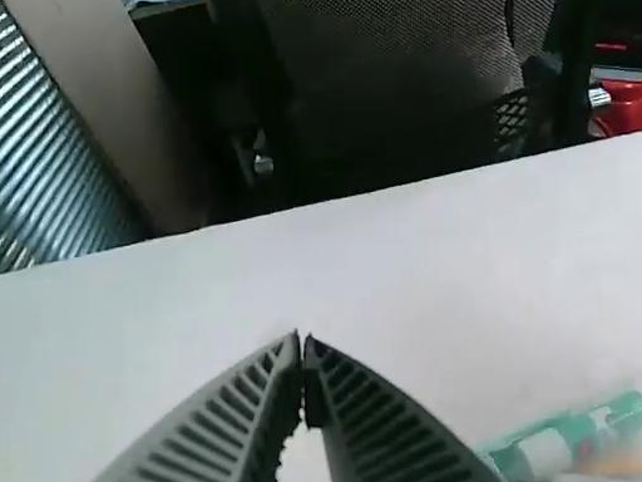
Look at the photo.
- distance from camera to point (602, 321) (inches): 13.2
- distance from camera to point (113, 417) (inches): 15.6
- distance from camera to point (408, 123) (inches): 31.2
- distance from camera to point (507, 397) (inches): 12.4
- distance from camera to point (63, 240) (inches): 38.6
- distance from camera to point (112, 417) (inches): 15.6
